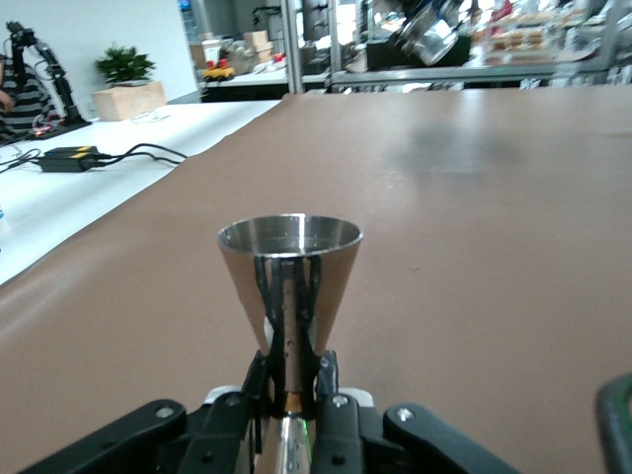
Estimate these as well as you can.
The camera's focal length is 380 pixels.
closest to cam between pixel <378, 337> and the jigger at <290, 286>?
jigger at <290, 286>
Need depth of pixel <495, 75> from the camera. (Unit: centimetres) No need to be exact. Digits only.
172
Is pixel <549, 439> or is pixel <147, 432> the farther one from the camera?
pixel <549, 439>
Work out how far pixel <164, 131> is from the camera's viewpoint. (Unit: centimetres) No need to be exact. Digits only.
107
Could you figure out which of pixel <501, 193> and pixel <446, 135> is farther away?
pixel <446, 135>
